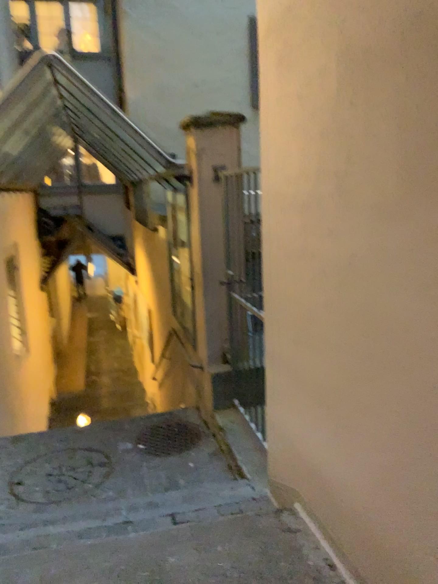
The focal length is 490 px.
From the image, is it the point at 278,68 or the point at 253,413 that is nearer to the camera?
the point at 278,68

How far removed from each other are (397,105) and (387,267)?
39cm

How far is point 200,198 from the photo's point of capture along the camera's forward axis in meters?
3.60

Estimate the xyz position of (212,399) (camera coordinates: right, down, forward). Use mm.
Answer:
(-44, 859, 3676)

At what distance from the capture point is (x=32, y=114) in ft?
12.3

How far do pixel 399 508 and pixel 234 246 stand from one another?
2367mm

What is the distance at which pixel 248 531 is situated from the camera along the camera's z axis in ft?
6.19

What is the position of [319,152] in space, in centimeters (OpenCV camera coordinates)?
(33, -44, 160)

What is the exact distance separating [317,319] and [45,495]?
2.13m

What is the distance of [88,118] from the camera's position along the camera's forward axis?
13.4ft

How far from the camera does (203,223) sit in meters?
3.60

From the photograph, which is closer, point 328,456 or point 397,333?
point 397,333

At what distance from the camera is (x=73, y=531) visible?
2188mm

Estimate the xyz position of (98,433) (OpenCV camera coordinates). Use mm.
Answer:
(-946, 1166, 3836)

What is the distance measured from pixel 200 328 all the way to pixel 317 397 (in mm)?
1958

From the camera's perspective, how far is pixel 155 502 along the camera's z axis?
2.58 meters

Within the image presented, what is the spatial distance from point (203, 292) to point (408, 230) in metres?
2.60

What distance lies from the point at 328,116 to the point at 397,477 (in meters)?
1.07

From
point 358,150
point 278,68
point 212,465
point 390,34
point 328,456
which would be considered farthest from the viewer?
point 212,465

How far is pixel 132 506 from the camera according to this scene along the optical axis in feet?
8.38

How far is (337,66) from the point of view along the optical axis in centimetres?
144

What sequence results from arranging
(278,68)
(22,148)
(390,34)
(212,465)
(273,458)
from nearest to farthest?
(390,34), (278,68), (273,458), (212,465), (22,148)

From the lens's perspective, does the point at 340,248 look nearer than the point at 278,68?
Yes
